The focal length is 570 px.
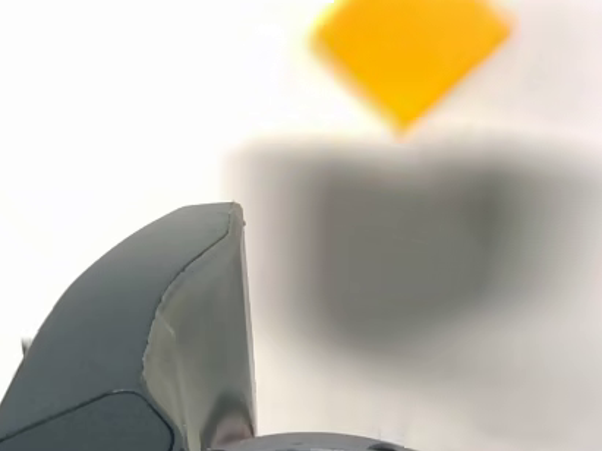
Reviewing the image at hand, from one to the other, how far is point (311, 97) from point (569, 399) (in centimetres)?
18.2

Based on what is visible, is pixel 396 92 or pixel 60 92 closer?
pixel 396 92

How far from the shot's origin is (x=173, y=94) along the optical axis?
216 millimetres

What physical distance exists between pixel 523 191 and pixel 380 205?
53mm

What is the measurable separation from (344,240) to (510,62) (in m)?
0.088

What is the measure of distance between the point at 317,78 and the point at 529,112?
7.6 centimetres

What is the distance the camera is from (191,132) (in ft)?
0.731

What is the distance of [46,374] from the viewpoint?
0.074 m

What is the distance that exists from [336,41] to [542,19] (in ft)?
0.240

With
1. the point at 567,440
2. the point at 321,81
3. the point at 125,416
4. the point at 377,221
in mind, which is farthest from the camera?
the point at 567,440

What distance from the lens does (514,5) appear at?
199mm

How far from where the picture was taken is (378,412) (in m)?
0.280

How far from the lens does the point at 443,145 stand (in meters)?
0.221

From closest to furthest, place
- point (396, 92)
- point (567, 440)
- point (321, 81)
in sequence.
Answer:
point (396, 92)
point (321, 81)
point (567, 440)

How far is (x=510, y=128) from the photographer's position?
21.7cm

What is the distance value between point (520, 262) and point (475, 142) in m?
0.056

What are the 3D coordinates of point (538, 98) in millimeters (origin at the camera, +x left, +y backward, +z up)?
(-82, -212, 44)

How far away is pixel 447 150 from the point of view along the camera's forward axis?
221 mm

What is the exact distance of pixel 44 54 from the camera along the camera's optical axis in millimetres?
212

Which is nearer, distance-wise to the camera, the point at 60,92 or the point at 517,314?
the point at 60,92

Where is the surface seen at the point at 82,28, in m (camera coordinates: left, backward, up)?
(0.080, -0.207, 0.073)

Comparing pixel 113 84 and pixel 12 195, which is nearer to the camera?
pixel 113 84

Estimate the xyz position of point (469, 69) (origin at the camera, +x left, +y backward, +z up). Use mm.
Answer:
(-49, -176, 45)
